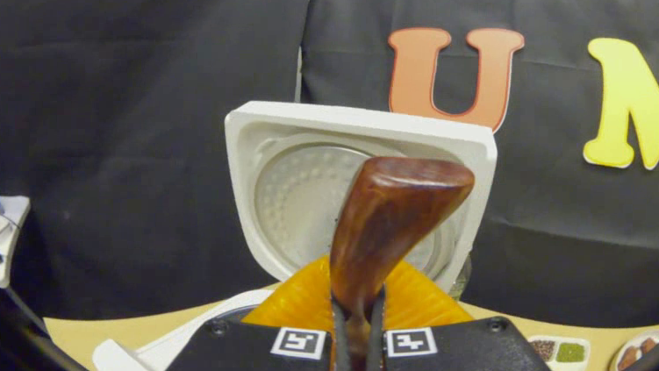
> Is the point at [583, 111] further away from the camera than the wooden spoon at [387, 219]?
Yes.
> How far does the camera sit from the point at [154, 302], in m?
I'd say 0.721 metres.
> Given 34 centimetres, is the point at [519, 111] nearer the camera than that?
No.
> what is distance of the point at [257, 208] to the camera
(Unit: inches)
Roughly 10.5 inches.
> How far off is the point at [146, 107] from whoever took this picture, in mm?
Roughly 563 millimetres.
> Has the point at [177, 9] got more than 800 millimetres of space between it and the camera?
No.
